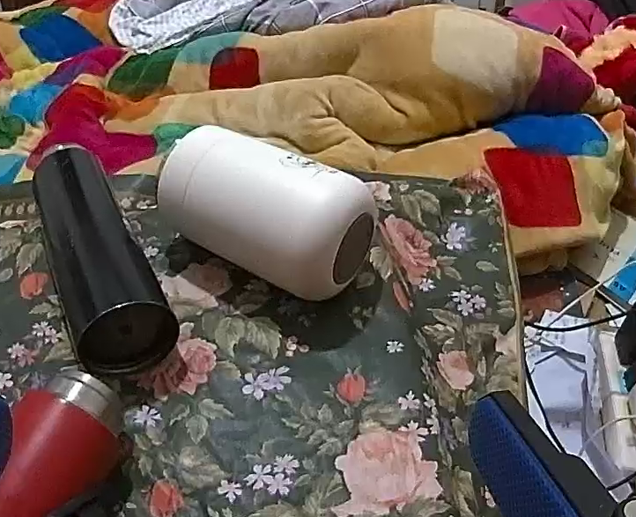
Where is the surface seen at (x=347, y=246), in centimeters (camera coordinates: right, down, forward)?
(1.7, -0.7, 32.1)

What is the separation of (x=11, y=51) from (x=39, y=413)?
901 millimetres

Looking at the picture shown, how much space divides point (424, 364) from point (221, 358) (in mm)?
124

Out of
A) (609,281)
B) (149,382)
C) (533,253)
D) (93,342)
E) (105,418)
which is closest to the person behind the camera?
(105,418)

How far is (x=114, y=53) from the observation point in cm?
85.1

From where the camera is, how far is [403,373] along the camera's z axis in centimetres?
31.9

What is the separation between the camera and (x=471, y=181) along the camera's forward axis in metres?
0.521

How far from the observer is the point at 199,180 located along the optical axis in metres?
0.339

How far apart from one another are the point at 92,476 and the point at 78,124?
1.833ft

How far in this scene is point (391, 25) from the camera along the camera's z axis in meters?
0.685

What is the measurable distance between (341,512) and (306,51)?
25.31 inches

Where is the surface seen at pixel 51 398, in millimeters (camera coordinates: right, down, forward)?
(-123, 67, 228)

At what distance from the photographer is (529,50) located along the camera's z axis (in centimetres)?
67.1

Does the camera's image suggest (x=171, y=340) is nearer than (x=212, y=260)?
Yes

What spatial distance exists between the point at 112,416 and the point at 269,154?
0.185m

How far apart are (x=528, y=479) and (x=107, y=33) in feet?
3.638

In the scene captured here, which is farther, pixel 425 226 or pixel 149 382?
pixel 425 226

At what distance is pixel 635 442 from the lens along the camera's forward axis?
457 millimetres

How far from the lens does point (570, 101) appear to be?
0.698 m

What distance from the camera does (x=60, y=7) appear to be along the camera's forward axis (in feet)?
3.211

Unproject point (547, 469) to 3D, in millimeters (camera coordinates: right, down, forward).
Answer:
(46, 41, 94)

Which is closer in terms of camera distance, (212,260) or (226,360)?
(226,360)

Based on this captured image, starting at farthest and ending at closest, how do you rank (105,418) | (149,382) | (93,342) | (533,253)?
(533,253) → (149,382) → (93,342) → (105,418)
